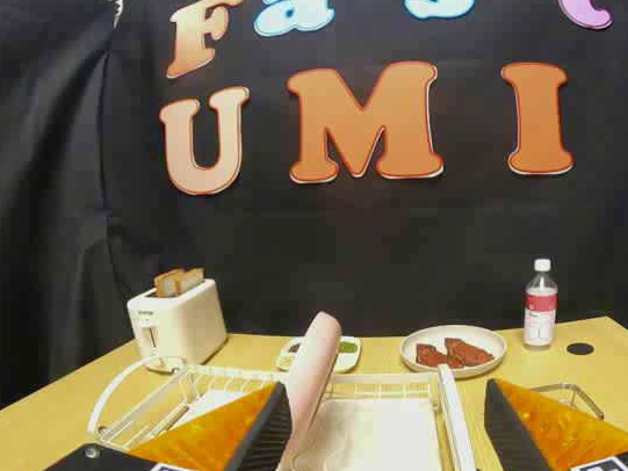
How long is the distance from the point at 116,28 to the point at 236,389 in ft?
4.26

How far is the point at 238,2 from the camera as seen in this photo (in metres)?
0.85

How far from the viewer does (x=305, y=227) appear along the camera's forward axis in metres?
0.87

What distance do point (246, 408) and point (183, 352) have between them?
56.9cm

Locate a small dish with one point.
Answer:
(346, 353)

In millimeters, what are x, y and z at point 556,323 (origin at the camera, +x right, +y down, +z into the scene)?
(546, 237, 722)

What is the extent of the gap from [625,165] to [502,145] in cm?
30.9

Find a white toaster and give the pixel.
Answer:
(175, 324)

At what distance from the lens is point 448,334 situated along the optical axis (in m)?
0.69

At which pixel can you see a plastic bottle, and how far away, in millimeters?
[541,304], 555 millimeters

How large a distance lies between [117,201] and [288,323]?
0.64 metres

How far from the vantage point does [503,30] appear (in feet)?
2.21

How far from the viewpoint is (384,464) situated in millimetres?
341

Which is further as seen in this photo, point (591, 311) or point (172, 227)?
point (172, 227)

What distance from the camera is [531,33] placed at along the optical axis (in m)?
0.65

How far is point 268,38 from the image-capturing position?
2.756 ft

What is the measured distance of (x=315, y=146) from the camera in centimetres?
83.9

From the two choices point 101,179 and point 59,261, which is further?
point 101,179

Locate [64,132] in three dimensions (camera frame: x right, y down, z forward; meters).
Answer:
(-0.744, -0.328, 0.892)

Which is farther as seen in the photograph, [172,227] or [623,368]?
[172,227]

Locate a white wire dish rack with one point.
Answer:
(373, 449)
